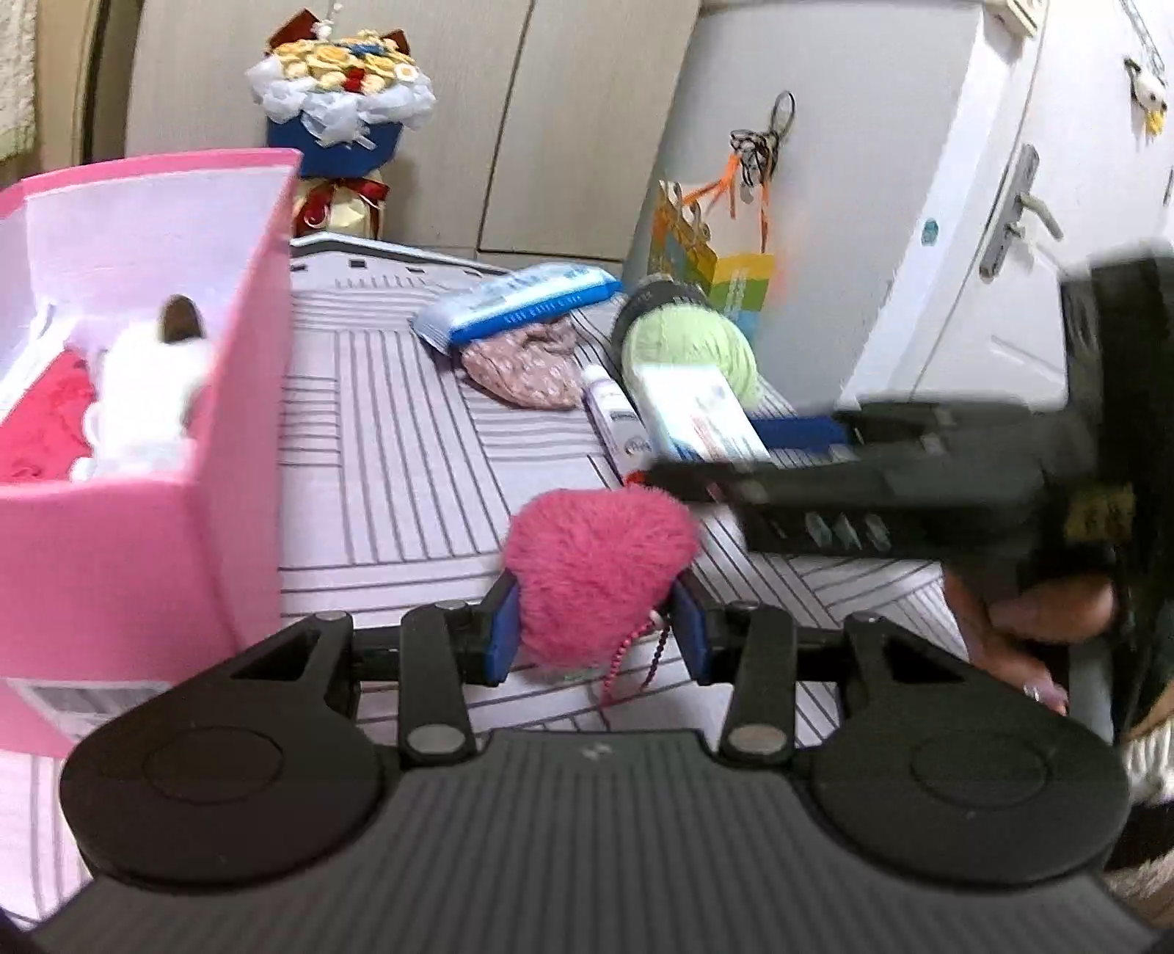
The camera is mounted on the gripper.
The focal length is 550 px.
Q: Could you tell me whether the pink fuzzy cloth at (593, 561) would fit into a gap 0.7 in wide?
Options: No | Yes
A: No
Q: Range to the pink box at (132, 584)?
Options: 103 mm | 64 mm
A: 64 mm
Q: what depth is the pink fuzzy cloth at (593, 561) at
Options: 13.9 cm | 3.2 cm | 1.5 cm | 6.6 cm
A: 13.9 cm
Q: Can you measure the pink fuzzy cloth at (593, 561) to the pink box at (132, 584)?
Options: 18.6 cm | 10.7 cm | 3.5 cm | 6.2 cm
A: 10.7 cm
